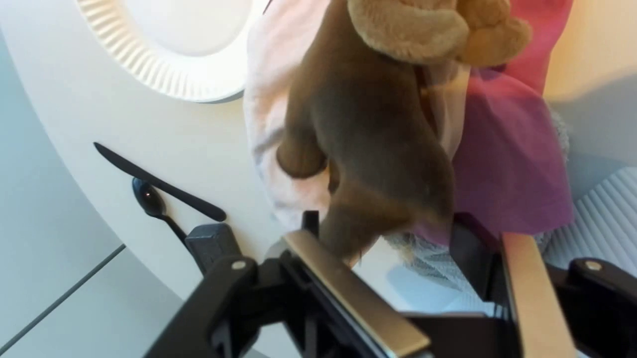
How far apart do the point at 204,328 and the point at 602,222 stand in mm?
301

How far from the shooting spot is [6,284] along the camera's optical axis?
692 millimetres

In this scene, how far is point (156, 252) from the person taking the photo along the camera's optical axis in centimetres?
52.9

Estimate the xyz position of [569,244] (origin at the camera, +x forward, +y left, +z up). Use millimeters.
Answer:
(290, -197, -50)

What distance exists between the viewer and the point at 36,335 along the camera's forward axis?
67.0cm

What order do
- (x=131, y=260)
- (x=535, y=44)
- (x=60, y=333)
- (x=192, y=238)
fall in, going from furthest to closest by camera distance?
(x=131, y=260), (x=60, y=333), (x=192, y=238), (x=535, y=44)

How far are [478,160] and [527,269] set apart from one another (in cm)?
14.4

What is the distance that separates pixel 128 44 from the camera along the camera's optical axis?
1.196 feet

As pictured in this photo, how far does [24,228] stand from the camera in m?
0.764

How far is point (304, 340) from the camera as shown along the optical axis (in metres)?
0.096

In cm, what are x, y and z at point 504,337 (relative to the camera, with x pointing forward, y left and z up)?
(8.7, -4.4, -3.7)

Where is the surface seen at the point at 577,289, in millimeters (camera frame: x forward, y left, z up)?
(97, -68, -29)

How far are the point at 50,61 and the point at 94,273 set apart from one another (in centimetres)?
52.5

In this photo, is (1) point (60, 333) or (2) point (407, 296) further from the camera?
(1) point (60, 333)

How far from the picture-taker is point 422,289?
0.412 meters

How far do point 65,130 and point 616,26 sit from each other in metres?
0.571

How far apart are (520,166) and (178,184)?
374mm

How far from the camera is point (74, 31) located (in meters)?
0.389

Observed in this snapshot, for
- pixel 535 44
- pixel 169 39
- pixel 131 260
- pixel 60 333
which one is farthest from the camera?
pixel 131 260

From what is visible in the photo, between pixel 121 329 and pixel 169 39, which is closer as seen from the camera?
pixel 169 39

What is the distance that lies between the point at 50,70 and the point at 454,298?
20.84 inches

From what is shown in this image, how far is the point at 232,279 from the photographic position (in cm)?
10.6
